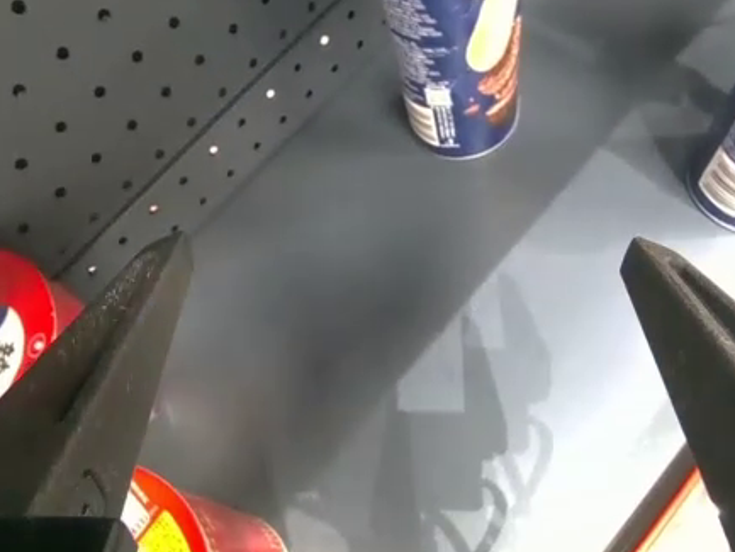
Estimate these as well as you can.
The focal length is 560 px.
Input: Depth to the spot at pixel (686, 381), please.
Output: About 10.3 cm.
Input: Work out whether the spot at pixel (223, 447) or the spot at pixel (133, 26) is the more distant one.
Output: The spot at pixel (223, 447).
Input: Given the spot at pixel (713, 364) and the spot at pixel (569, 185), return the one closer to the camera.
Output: The spot at pixel (713, 364).
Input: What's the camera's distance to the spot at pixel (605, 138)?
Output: About 32.3 cm.
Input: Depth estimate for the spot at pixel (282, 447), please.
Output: About 28.5 cm.
